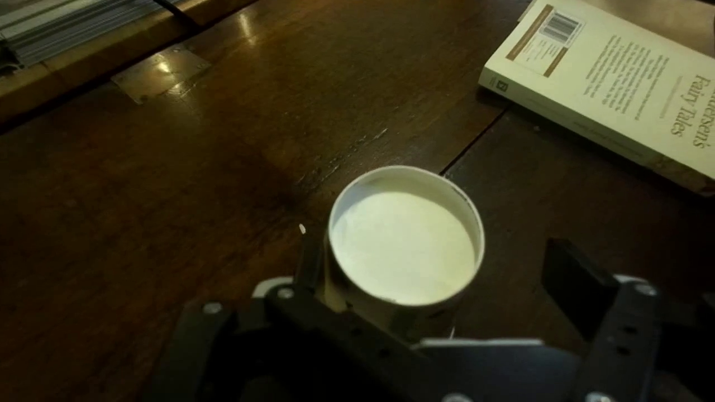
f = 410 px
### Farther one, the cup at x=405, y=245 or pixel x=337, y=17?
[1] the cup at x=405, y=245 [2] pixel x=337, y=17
2

